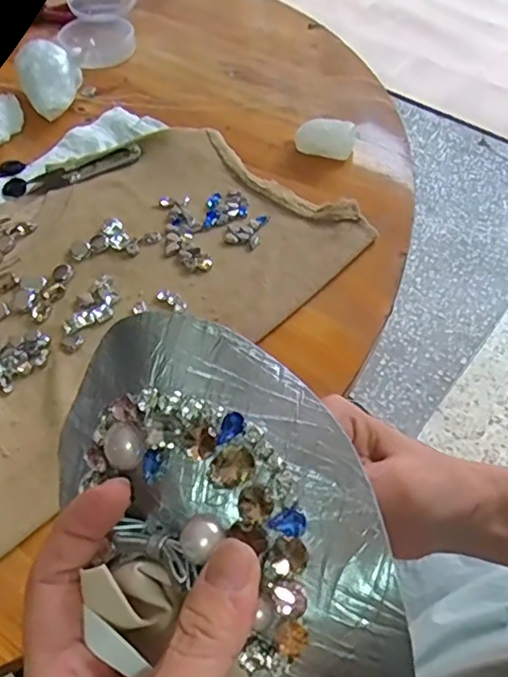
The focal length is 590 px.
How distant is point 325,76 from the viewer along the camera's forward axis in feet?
2.056

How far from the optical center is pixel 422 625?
384mm

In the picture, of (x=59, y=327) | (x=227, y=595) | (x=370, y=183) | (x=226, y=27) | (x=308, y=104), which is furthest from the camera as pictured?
(x=226, y=27)

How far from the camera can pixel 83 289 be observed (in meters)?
0.452

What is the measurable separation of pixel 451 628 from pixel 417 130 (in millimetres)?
1614

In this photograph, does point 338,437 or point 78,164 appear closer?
point 338,437

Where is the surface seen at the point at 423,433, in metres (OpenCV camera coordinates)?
(0.341, 0.191, 1.190)

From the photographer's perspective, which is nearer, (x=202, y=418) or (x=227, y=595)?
(x=227, y=595)

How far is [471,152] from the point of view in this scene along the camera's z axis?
167.6cm

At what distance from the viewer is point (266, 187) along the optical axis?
0.518 metres

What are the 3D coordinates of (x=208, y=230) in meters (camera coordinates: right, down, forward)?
(-0.037, -0.089, 0.487)

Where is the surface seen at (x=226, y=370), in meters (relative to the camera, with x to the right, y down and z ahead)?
(-0.010, 0.011, 0.209)

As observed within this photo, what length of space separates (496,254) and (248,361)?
1.406 m

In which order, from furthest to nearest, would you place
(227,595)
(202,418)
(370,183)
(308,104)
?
(308,104), (370,183), (202,418), (227,595)

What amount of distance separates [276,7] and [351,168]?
34.4cm

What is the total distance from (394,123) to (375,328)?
25.7 centimetres

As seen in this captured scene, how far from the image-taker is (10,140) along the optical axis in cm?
57.8

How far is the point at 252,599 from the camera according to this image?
7.03 inches

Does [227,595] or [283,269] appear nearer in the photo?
[227,595]

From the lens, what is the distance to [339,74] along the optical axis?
2.046ft

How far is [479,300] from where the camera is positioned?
139.0 cm

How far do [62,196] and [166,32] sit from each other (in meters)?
0.319

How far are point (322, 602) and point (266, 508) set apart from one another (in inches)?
1.28
